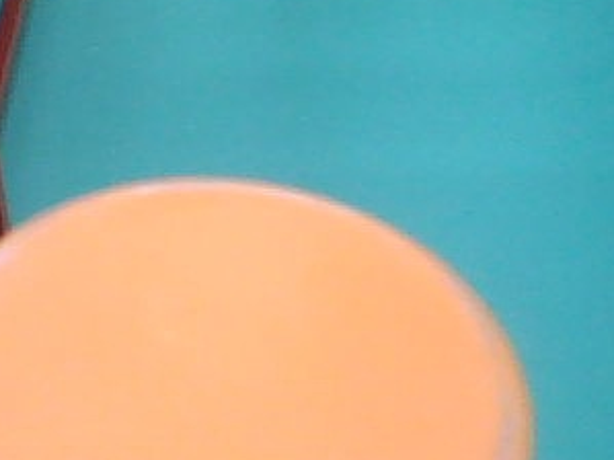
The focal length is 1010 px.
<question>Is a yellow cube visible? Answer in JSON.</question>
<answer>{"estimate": false}</answer>
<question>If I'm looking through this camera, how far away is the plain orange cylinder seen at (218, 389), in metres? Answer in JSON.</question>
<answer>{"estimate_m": 0.09}</answer>
